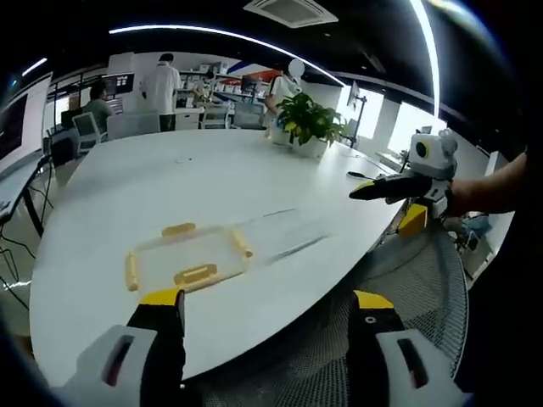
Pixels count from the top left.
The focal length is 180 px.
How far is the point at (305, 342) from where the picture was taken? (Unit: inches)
7.4 in.
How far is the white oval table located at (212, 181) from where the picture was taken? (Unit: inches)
19.1 in.
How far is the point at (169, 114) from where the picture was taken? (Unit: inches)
86.0 in.
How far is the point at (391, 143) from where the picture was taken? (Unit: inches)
169.1 in.
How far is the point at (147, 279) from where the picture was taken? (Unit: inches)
8.0 in.
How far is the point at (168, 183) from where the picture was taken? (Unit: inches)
17.0 in.
